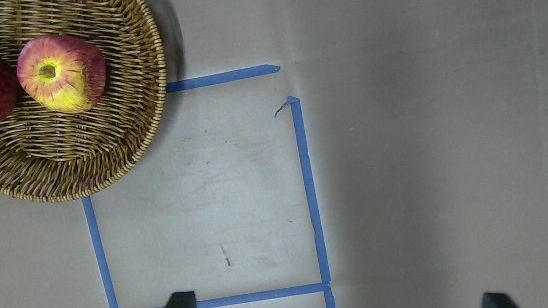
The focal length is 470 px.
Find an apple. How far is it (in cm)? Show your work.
Pixel: (60, 67)
Endpoints: (61, 35), (61, 111)
Size in the image = 111 - 35 = 76 px
Real size: about 6.6 cm
Depth = focal length * real size / size in the image = 470 * 6.6 / 76 = 40.8 cm
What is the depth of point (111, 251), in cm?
50.5
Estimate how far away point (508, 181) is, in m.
0.473
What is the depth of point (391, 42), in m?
0.449
